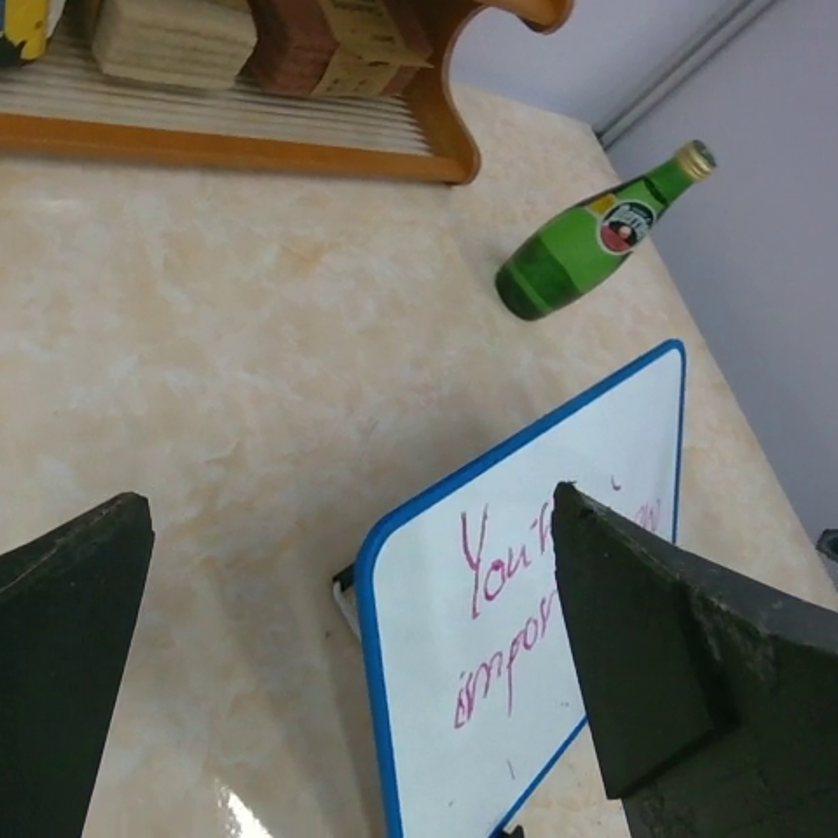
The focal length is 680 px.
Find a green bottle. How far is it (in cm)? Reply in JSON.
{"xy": [571, 254], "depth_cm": 54.3}
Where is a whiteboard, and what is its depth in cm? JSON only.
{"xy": [475, 697], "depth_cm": 30.9}
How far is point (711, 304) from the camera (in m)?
0.847
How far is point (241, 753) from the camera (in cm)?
32.3
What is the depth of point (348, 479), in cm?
42.7
